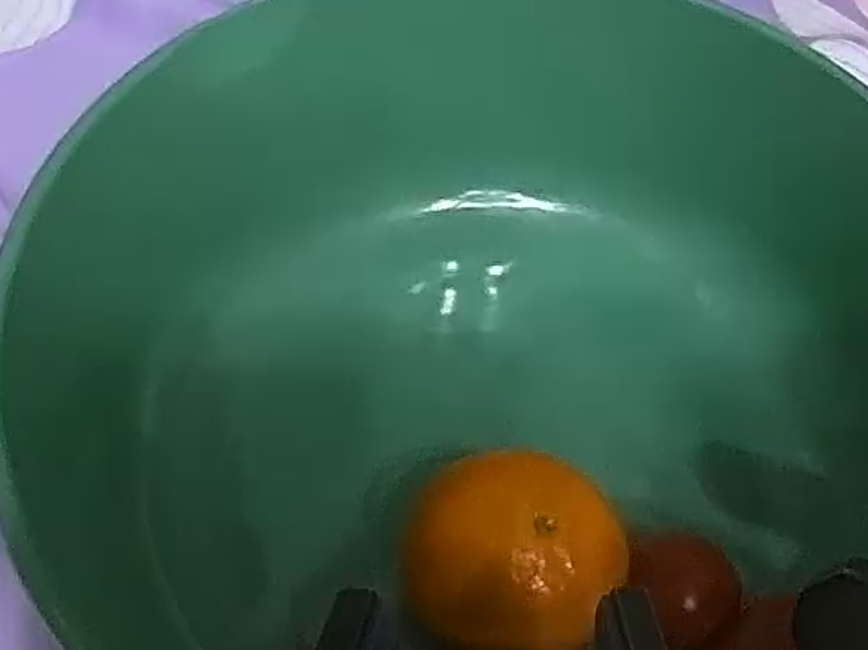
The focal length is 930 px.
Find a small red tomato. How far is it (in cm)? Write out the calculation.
Pixel: (688, 577)
Endpoints: (659, 533), (716, 635)
Size in the image = √((716 − 659)² + (635 − 533)²) = 117 px
Physical size ≈ 2.5 cm
Distance from the camera = focal length × physical size ÷ size in the image = 930 × 2.5 ÷ 117 = 19.9 cm
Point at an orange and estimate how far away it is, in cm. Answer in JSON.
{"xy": [512, 542], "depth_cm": 17.0}
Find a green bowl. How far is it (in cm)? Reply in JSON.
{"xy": [404, 218], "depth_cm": 24.6}
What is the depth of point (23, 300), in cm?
14.8
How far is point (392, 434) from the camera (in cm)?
22.1
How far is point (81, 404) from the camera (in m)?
0.167
